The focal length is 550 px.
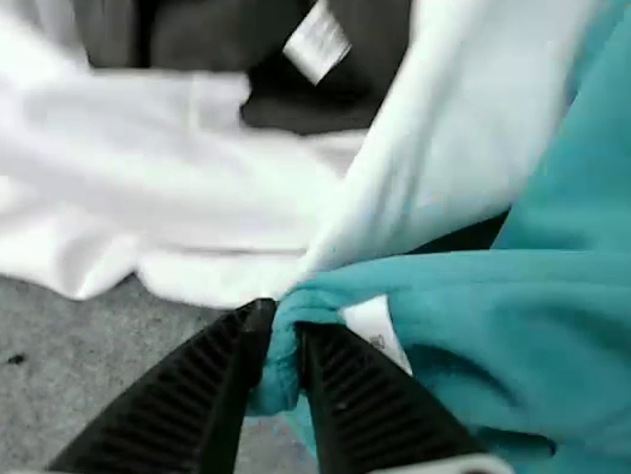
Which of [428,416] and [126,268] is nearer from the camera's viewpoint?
[428,416]

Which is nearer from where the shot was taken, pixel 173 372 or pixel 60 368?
pixel 173 372

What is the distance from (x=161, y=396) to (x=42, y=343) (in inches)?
5.42

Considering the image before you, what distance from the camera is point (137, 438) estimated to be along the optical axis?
8.7cm

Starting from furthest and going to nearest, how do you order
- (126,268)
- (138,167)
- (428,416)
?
1. (126,268)
2. (138,167)
3. (428,416)

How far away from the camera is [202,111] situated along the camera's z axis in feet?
0.517

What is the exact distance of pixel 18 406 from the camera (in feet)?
0.687

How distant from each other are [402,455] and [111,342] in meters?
0.153

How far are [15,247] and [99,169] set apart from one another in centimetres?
6.1

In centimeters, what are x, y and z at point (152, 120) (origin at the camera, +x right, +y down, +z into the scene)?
(-4.7, -3.3, 15.5)

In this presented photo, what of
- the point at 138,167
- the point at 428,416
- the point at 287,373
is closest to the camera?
the point at 428,416

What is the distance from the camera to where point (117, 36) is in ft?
0.494

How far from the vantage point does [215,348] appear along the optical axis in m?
0.110

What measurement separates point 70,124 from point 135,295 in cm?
7.5

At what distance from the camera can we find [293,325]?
0.121 m

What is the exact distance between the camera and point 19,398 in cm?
20.9

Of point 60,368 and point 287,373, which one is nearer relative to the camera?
point 287,373

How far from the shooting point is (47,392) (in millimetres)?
208

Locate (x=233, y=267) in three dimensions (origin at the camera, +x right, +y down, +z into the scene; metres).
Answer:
(-0.025, 0.009, 0.168)

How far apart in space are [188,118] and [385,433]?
106 mm

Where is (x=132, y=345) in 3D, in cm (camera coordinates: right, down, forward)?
(-6.9, 4.1, 20.6)

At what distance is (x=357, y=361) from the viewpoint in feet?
0.347

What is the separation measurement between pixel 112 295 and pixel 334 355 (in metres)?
0.127
